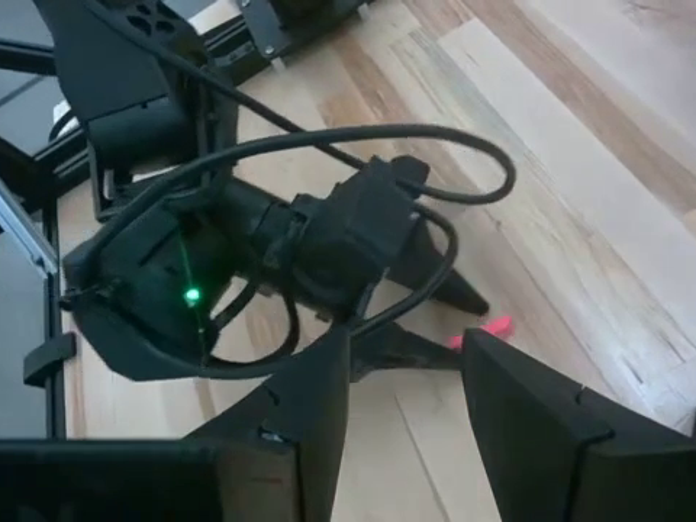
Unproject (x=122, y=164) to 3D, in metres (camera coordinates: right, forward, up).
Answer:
(-0.120, 0.252, 0.051)

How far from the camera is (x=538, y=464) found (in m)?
0.069

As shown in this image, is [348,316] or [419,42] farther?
[419,42]

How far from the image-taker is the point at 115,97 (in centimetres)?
23.4

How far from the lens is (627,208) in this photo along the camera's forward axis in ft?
1.034

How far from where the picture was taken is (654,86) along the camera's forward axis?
1.137ft

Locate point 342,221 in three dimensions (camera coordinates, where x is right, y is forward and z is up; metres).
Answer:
(-0.002, 0.250, 0.021)

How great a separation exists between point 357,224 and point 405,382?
131mm

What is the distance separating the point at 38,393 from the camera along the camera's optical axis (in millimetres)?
447

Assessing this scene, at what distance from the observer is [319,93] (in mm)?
478

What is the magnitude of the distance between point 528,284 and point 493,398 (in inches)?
9.93

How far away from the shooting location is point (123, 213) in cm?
22.3

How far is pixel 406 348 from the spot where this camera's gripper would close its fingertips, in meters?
0.180

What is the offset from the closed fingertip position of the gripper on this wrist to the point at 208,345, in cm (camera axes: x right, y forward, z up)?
(-8.2, 12.3, -2.2)

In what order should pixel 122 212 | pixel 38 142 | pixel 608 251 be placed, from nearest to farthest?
pixel 122 212, pixel 608 251, pixel 38 142

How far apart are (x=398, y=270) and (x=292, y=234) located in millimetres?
87

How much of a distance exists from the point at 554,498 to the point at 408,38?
1.567 feet

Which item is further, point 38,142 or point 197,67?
point 38,142

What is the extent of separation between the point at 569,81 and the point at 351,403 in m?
0.307

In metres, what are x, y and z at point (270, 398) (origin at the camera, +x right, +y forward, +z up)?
(-0.011, 0.070, -0.020)

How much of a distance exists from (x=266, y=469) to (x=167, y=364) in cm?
20.9

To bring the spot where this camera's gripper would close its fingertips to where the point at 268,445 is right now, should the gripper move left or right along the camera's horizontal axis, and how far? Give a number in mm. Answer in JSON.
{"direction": "left", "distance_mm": 23}

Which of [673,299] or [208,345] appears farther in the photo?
[673,299]

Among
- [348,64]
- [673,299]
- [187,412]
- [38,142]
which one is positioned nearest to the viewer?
[673,299]

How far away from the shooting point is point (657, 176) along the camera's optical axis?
12.46 inches

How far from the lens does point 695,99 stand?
0.330 m

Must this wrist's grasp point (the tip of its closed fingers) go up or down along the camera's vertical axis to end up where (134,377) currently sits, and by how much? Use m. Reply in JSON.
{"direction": "down", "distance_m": 0.041}
